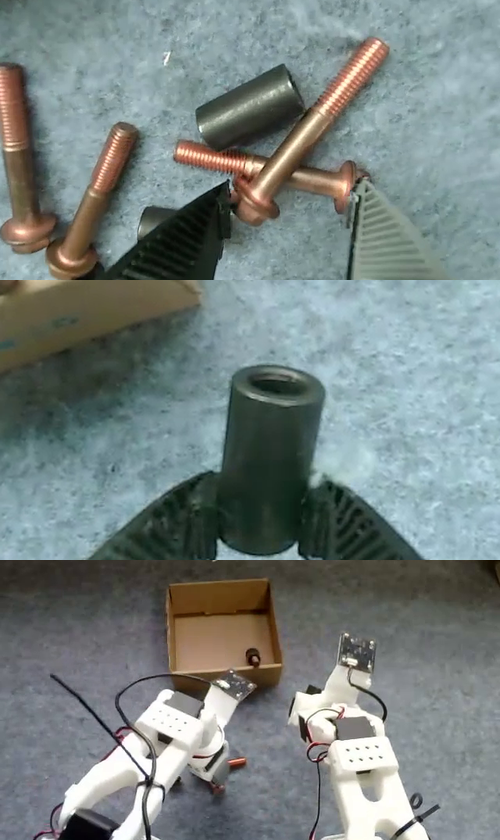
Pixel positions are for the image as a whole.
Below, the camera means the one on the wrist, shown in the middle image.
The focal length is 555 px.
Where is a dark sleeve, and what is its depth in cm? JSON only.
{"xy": [270, 444], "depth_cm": 10.4}
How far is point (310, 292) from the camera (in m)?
0.187
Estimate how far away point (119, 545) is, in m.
0.097
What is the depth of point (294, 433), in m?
0.104
